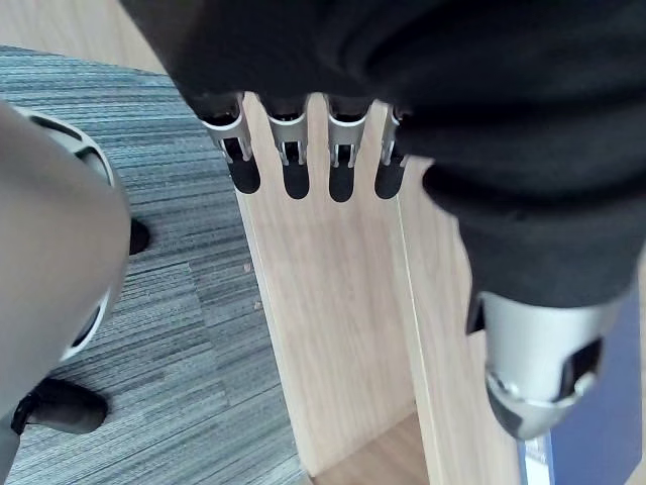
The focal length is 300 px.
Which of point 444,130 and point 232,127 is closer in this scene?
point 444,130

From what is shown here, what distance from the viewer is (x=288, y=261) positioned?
0.605 m

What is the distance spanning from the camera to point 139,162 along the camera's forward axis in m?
0.526

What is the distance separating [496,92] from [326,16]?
0.081ft

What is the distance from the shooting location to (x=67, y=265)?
144 millimetres

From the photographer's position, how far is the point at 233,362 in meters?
0.618

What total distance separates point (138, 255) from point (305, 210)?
306mm

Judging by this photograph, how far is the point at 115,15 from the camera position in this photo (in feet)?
1.158

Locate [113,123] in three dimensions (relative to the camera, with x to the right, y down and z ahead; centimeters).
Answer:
(-36.1, -21.2, 50.6)

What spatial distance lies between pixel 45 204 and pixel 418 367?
25.7 centimetres

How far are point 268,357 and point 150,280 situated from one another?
0.915ft

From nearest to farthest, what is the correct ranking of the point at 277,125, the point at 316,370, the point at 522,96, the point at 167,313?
the point at 522,96, the point at 277,125, the point at 167,313, the point at 316,370

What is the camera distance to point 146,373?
21.38 inches

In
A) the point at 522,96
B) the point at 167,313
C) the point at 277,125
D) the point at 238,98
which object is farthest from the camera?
the point at 167,313

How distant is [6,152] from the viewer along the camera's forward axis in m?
0.117

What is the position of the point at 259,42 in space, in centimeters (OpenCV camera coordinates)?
(-1.2, -3.6, 5.3)

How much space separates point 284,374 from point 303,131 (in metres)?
0.603

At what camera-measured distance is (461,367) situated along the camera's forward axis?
0.262 metres

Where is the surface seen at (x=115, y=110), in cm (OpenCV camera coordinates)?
(-35.8, -23.4, 50.7)

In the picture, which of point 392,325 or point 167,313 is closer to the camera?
point 167,313

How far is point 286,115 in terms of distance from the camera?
121 mm

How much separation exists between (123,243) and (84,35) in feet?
1.213

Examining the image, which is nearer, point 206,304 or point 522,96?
point 522,96
